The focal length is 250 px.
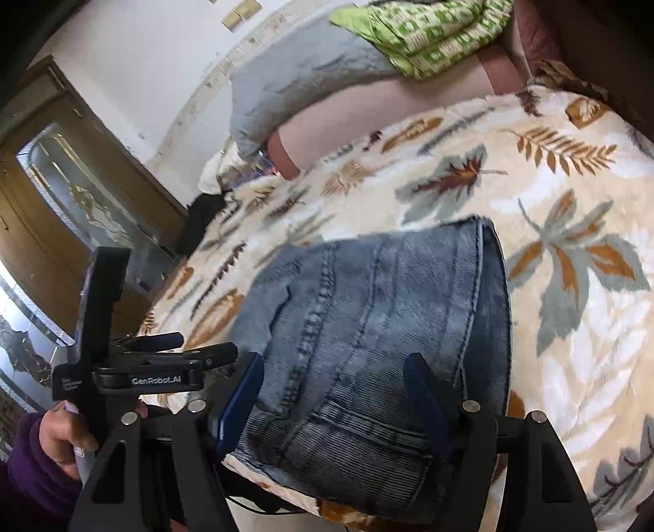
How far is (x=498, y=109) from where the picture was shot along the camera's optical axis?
0.31 metres

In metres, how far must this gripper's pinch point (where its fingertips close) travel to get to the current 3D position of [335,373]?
0.02

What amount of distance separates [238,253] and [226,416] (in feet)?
1.69

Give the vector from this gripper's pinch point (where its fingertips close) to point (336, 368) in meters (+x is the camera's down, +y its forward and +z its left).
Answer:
(0.012, 0.020, -0.002)

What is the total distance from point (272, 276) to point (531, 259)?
23.6cm

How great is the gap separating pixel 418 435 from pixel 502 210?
21.2 cm

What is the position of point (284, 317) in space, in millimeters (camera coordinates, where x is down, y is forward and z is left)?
(23, 195, 37)

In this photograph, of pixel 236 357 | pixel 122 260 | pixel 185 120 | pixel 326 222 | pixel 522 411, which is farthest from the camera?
pixel 185 120

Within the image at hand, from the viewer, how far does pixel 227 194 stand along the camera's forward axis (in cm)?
89.1

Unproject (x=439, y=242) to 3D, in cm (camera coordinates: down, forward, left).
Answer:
(-2.8, 14.0, -6.5)

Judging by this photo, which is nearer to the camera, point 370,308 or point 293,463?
point 293,463

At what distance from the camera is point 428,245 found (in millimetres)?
144

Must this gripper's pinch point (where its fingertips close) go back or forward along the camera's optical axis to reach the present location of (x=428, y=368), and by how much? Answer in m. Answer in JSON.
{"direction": "back", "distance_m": 0.035}

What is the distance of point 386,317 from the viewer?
0.516 feet

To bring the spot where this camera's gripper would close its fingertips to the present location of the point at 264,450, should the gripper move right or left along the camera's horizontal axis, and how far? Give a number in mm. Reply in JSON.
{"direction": "left", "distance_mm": 39}

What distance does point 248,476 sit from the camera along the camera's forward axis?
7.72 inches

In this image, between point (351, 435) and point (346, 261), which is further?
point (346, 261)

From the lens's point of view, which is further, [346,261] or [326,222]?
[326,222]

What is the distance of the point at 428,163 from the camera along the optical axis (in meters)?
0.32

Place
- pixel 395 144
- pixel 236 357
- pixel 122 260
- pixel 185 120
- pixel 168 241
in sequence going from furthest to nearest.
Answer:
pixel 168 241 → pixel 185 120 → pixel 395 144 → pixel 236 357 → pixel 122 260

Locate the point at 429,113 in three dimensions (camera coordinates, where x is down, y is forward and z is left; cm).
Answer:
(-41.6, 45.7, -23.4)

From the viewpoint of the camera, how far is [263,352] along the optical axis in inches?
7.47

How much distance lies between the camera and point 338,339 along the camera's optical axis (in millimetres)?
162

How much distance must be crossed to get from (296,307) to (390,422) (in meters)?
0.11

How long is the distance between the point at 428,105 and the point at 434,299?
0.58m

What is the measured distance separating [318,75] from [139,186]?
124.6 centimetres

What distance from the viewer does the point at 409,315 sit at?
0.499 ft
